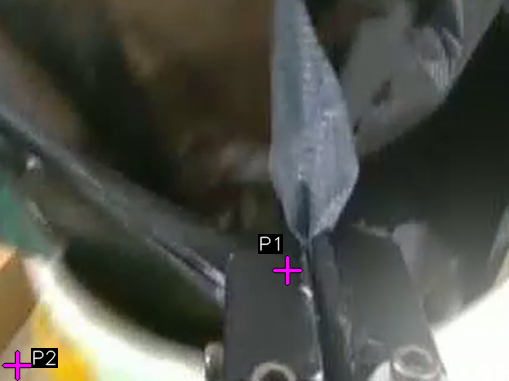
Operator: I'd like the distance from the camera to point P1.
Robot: approx. 11.5 centimetres
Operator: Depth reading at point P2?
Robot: approx. 60.4 centimetres
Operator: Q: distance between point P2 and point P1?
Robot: approx. 56.5 centimetres
